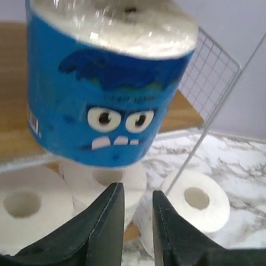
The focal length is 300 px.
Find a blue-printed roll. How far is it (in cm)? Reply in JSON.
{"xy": [108, 74], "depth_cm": 16.9}
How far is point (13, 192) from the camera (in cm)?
33.3
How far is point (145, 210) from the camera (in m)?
0.474
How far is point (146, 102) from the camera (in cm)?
19.0
